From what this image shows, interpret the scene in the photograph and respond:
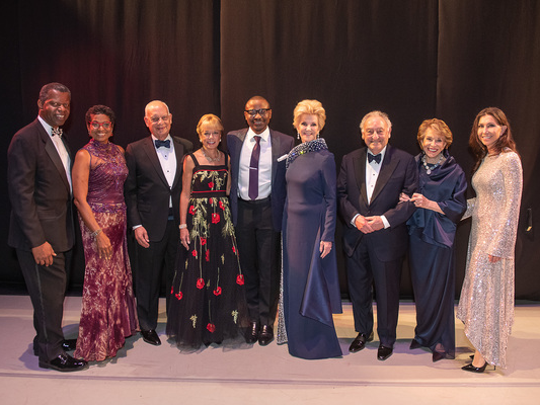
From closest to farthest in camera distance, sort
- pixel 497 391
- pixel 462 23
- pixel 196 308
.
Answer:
pixel 497 391
pixel 196 308
pixel 462 23

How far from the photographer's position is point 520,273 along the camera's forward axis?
15.5ft

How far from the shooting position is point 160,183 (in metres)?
3.53

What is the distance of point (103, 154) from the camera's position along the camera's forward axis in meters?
3.27

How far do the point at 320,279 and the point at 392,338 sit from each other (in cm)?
72

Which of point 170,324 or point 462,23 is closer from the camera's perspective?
point 170,324

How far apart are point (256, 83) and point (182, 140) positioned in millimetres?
1159

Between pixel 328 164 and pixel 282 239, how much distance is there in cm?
66

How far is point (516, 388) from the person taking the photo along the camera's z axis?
9.64 feet

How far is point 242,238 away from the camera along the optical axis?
3.63m

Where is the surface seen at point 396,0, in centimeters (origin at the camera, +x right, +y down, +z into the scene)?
(120, -191, 442)

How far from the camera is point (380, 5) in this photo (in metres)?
4.44

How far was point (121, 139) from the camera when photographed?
15.6 feet

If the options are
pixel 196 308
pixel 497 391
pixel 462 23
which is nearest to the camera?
pixel 497 391

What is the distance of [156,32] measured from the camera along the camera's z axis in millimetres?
4593

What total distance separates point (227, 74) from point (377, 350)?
112 inches

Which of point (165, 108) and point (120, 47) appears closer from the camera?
point (165, 108)

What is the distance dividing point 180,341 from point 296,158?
5.24 feet

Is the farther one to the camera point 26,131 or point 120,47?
point 120,47

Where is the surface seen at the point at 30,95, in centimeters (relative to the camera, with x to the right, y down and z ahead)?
(-246, -110, 481)

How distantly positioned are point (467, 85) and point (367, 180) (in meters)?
1.89

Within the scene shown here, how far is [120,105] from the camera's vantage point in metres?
4.72

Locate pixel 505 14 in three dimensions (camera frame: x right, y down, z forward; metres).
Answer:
(2.23, -1.78, 4.42)
